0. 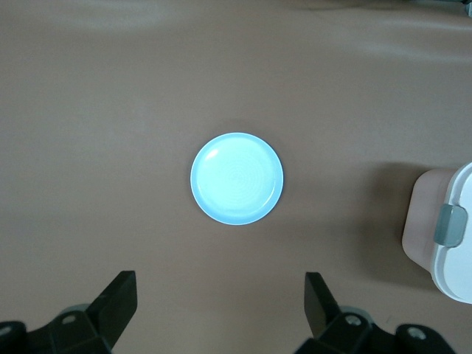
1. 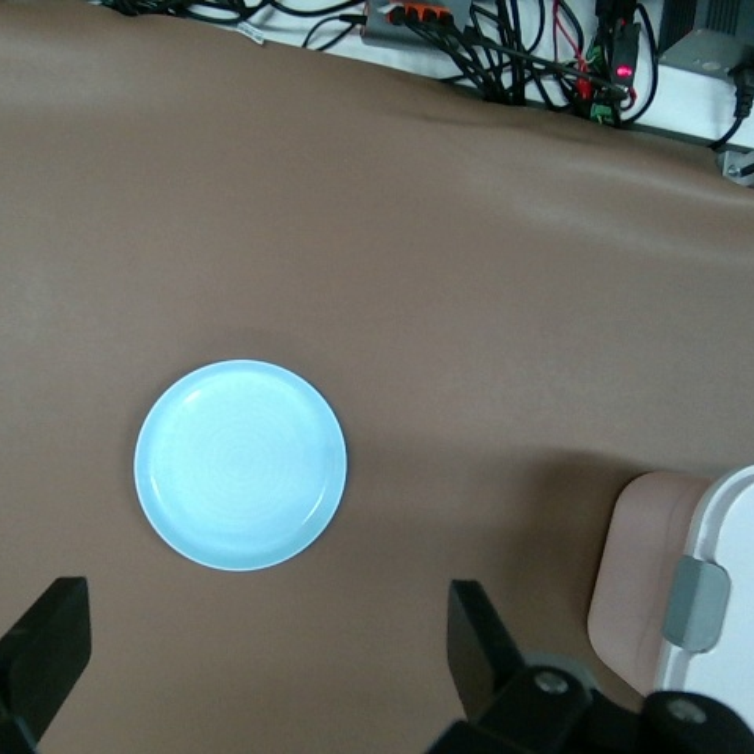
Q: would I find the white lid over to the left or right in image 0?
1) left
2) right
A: 2
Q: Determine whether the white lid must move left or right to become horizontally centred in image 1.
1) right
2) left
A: 2
